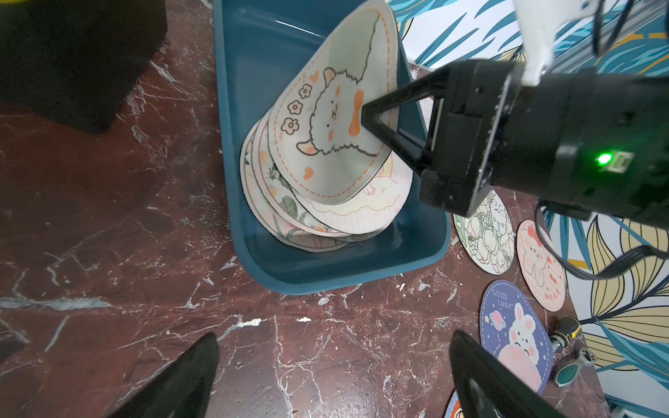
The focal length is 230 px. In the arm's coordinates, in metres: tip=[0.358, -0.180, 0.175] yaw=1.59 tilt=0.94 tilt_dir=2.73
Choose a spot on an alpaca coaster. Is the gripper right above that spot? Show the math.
Alpaca coaster: pixel (328, 155)
Going straight down, the gripper lands at: (252, 318)
Offset right in the image ~ 0.047 m
Offset up in the image ~ 0.146 m
Image right, in the arm's axes = (cos(yaw), sin(yaw)) = (cos(1.59), sin(1.59)) = (-0.019, 1.000)
Image up, in the arm's axes = (-sin(yaw), cos(yaw)) = (-1.000, -0.019)
Move = offset right * image right + offset up * image up = 0.047 * (-0.019, 1.000) + 0.146 * (-1.000, -0.019) = (-0.147, 0.044) m
Goal = tip + move = (0.358, -0.180) + (-0.147, 0.044) = (0.211, -0.136) m
Length of the move = sqrt((-0.147)**2 + 0.044**2) = 0.153 m
Lined up (within 0.02 m)? 0.153 >= 0.02, so no
